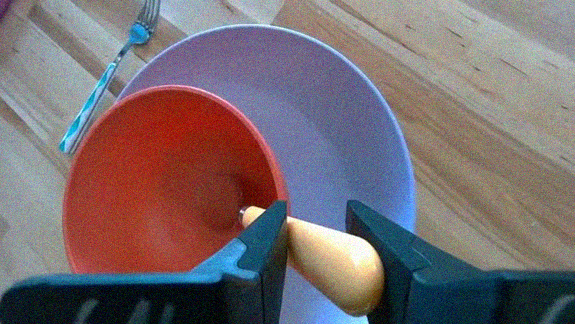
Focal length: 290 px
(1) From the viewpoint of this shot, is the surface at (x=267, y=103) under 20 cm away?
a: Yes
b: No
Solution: b
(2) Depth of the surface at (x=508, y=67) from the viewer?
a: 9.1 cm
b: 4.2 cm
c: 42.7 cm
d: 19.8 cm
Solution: d
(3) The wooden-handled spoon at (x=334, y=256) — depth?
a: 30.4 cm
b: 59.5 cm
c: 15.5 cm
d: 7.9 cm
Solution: d
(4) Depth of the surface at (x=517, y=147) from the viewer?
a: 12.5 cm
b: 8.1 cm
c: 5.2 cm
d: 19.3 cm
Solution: d
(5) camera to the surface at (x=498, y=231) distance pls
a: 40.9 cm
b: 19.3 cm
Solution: b
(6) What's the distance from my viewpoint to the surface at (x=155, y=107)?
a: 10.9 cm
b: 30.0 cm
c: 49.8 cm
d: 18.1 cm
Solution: d
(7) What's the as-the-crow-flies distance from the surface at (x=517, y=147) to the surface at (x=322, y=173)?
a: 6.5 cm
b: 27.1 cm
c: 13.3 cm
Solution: c
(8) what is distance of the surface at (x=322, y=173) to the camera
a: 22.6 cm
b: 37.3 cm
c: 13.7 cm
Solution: a
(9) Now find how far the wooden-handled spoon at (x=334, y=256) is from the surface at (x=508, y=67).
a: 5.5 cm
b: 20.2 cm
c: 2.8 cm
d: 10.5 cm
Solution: b
